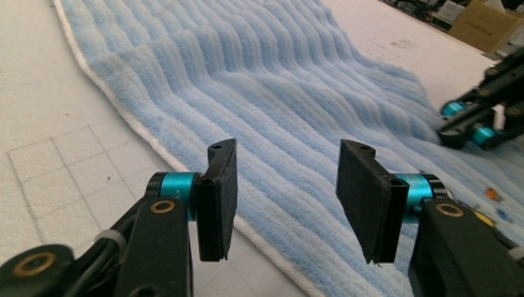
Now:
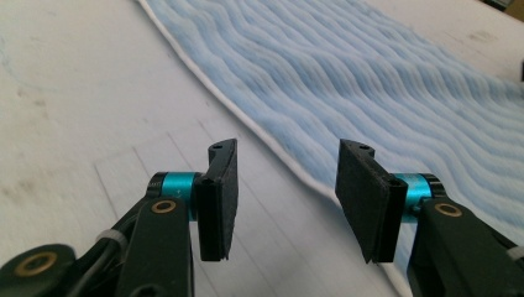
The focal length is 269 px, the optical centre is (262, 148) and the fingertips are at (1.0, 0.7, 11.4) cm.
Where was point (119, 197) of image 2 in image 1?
[29, 179]
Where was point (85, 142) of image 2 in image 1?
[1, 134]
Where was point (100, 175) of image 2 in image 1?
[13, 161]
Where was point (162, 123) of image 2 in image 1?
[83, 116]
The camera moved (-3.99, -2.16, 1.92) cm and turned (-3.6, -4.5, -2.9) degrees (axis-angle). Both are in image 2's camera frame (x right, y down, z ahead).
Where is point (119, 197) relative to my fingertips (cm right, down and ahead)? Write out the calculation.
Same point in image 1: (29, 179)
Lens distortion: small
Corrected for the turn = (29, 179) rotated by (3.6, 4.5, 2.9) degrees = (64, 150)
Disparity in x = 64 - 119 = -55 px
Pixels from centre = 64 - 262 = -198 px
Depth = (focal length * move right - pixels from centre * move ahead) / disparity = (269 * (-3.99) - (-198) * 1.92) / (-55) = (-1073.31 - (-380.16)) / (-55) = -693.15 / (-55) = 12.6 cm
Right of the camera = (x - centre x) * depth / focal length = (119 - 262) * 12.6 / 269 = -6.7 cm
Down from the camera = (y - centre y) * depth / focal length = (197 - 148) * 12.6 / 269 = 2.3 cm
From the fingertips = (right, down, depth) - fingertips = (-6.7, 2.3, 12.6) - (1.0, 0.7, 11.4) = (-7.7, 1.6, 1.2) cm
Between the fingers? no
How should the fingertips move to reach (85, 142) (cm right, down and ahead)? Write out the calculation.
Same point in image 1: (1, 134)
Lens distortion: small
Corrected for the turn = (1, 134) rotated by (3.6, 4.5, 2.9) degrees = (39, 107)
Disparity in x = 39 - 85 = -46 px
Pixels from centre = 39 - 262 = -223 px
Depth = (focal length * move right - pixels from centre * move ahead) / disparity = (269 * (-3.99) - (-223) * 1.92) / (-46) = (-1073.31 - (-428.16)) / (-46) = -645.15 / (-46) = 14.0 cm
Right of the camera = (x - centre x) * depth / focal length = (85 - 262) * 14.0 / 269 = -9.2 cm
Down from the camera = (y - centre y) * depth / focal length = (142 - 148) * 14.0 / 269 = -0.3 cm
From the fingertips = (right, down, depth) - fingertips = (-9.2, -0.3, 14.0) - (1.0, 0.7, 11.4) = (-10.2, -1.0, 2.6) cm
Between the fingers? no
